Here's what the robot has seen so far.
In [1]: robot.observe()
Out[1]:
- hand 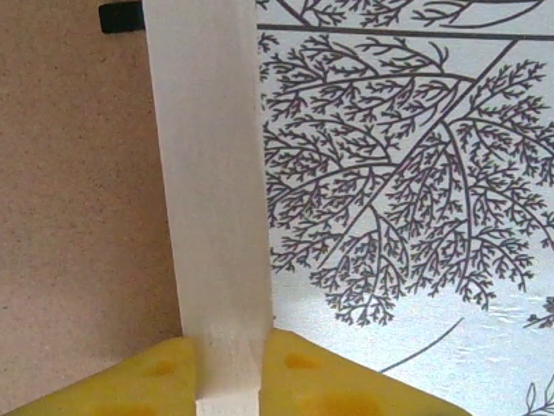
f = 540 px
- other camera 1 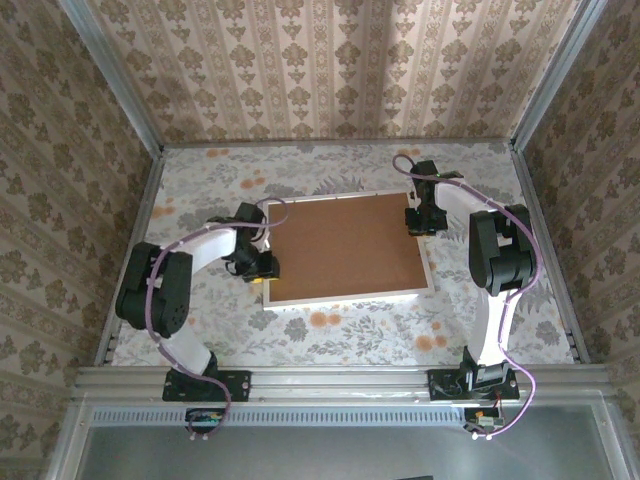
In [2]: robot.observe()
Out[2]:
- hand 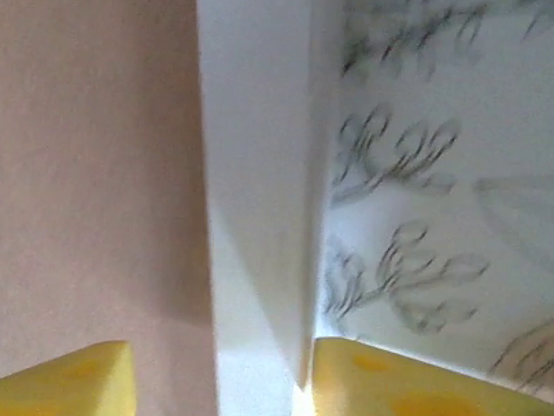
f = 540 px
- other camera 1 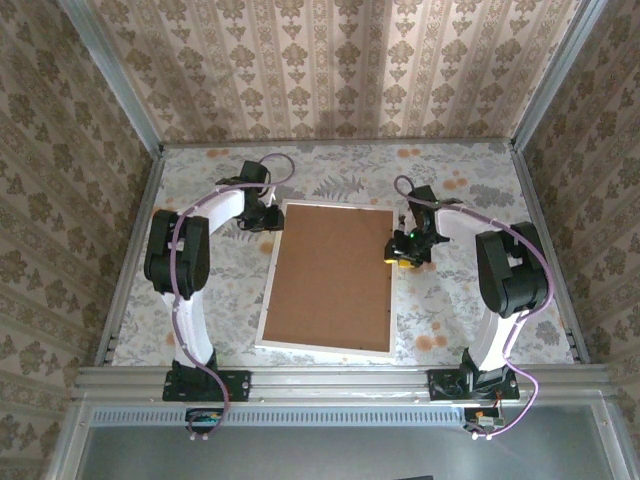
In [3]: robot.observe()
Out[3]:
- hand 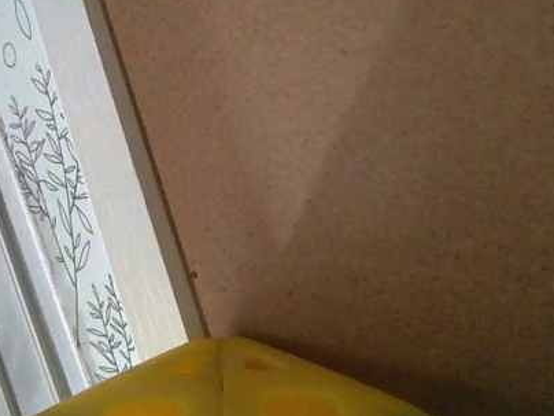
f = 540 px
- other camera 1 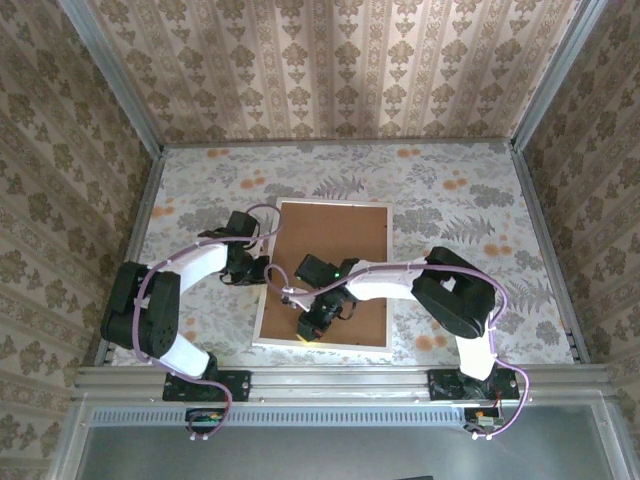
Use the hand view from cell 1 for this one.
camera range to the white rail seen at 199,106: 0.083 metres
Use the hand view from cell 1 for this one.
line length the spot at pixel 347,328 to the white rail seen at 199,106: 0.057 metres
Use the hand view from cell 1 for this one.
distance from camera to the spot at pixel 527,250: 0.109 metres
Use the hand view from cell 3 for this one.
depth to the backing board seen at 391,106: 0.081 metres
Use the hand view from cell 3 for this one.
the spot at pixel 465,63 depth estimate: 0.074 metres
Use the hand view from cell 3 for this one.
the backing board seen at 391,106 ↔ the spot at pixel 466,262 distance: 0.025 metres
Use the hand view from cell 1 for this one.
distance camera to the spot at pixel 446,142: 0.099 metres
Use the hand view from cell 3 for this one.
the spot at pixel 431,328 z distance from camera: 0.083 metres
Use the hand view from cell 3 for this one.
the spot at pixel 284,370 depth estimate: 0.080 metres
